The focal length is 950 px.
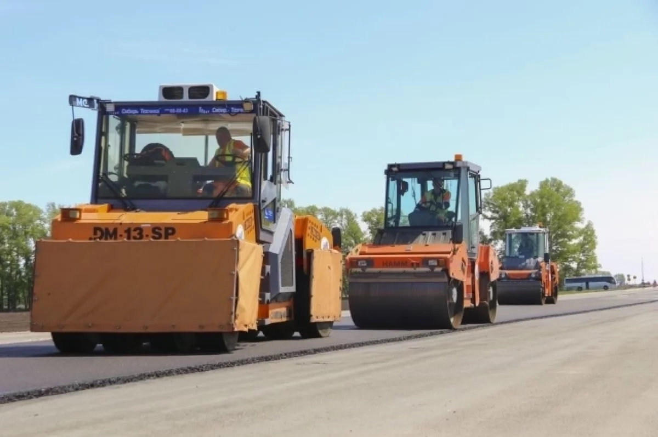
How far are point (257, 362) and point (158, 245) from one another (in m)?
1.81

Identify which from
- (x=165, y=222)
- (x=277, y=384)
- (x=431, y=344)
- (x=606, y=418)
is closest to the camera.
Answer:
(x=606, y=418)

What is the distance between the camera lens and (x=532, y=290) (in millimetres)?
36250

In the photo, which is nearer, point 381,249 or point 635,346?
point 635,346

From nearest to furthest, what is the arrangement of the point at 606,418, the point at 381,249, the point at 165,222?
the point at 606,418
the point at 165,222
the point at 381,249

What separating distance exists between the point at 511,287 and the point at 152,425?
1234 inches

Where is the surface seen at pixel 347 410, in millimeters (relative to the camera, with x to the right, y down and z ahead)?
(135, 1413, 6984)

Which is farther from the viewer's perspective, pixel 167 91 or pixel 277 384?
pixel 167 91

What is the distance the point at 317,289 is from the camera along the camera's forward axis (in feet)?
47.9

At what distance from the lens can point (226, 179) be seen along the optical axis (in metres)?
12.3

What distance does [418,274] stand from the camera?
57.5 feet

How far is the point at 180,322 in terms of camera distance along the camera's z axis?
11.0 meters

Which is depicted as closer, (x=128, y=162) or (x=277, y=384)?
(x=277, y=384)

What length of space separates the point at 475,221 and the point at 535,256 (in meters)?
19.6

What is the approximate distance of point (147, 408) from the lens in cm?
707

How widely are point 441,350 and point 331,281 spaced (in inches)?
129

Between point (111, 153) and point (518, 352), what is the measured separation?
5.93 meters

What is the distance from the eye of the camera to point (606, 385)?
855 centimetres

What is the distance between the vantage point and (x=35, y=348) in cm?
1266

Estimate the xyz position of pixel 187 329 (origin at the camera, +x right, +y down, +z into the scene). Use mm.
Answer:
(-1634, 1282, 10977)

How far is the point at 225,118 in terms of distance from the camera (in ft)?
41.5

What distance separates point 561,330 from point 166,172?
833 centimetres

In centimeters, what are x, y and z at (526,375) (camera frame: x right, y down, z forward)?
(193, 154, 930)
